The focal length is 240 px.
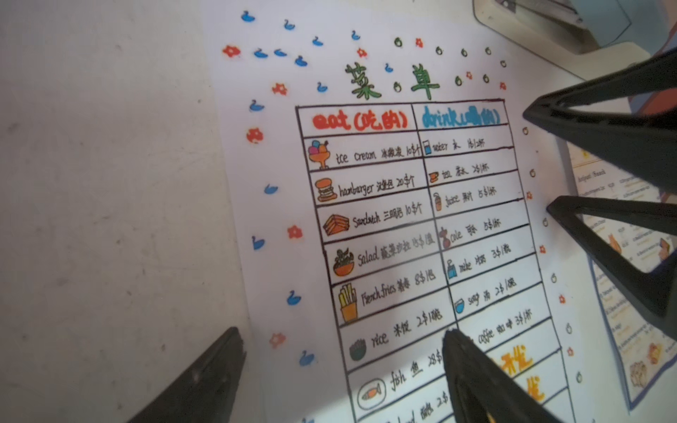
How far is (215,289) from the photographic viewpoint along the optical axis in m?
0.099

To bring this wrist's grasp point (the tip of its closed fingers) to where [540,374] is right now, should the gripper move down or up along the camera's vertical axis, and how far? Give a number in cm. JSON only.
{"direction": "down", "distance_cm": 5.2}

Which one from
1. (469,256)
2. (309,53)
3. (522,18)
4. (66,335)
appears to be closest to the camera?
(66,335)

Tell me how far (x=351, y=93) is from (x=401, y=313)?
11.5cm

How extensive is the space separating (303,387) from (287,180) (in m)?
0.088

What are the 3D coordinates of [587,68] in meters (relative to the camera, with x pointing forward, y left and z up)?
(0.201, -0.212, 0.112)

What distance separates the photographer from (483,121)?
16.4cm

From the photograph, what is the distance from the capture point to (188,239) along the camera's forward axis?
0.098 m

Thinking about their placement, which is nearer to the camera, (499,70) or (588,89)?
(588,89)

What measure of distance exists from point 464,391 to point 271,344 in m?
0.076

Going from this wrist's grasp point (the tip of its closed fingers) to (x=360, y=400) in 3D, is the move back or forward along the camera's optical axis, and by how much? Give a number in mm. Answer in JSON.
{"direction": "forward", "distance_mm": 18}

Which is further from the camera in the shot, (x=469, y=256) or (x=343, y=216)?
(x=469, y=256)

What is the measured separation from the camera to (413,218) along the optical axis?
13.5 cm

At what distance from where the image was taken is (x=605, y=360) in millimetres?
178

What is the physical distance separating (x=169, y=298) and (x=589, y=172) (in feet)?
1.009

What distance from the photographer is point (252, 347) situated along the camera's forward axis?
101 millimetres

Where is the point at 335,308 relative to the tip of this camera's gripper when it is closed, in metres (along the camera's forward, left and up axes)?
(0.019, 0.002, 0.005)

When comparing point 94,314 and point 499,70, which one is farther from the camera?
point 499,70

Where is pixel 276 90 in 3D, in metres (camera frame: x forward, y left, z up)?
(0.117, 0.031, 0.055)

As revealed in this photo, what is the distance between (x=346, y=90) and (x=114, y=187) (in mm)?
112

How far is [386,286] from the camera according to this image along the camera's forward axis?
0.410ft

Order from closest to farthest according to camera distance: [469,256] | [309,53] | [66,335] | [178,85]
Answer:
[66,335] → [178,85] → [309,53] → [469,256]

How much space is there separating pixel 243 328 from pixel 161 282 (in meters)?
0.036

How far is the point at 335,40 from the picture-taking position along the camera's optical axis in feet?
0.431

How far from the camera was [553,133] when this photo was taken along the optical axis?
0.132 metres

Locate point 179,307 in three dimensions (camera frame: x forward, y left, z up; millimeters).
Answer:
(94, 64, -37)

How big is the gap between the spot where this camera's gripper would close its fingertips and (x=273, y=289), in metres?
0.036
